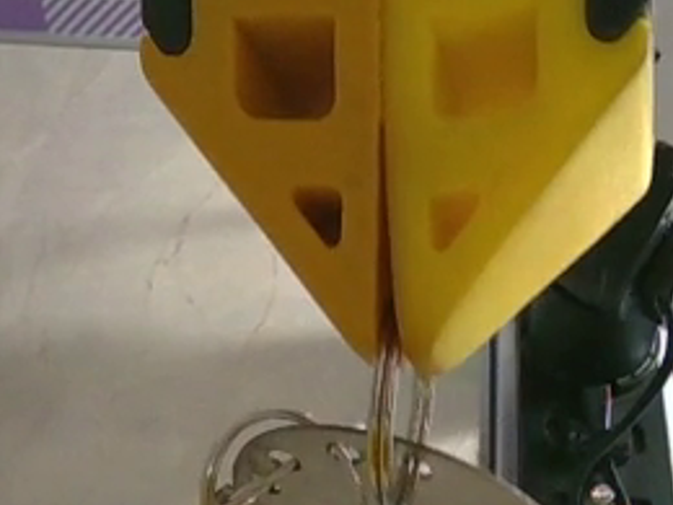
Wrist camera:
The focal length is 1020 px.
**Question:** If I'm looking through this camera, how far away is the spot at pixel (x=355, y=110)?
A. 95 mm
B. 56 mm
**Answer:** A

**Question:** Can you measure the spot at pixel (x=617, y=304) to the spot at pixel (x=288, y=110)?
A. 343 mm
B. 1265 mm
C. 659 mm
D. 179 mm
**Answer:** A

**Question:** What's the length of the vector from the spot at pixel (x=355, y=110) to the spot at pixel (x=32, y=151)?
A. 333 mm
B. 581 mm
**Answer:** B

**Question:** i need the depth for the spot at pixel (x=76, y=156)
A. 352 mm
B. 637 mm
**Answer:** B

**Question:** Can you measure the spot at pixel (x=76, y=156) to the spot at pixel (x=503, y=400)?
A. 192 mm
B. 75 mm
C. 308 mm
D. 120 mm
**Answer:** C

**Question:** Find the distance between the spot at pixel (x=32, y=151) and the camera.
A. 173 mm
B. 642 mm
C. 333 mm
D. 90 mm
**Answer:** B

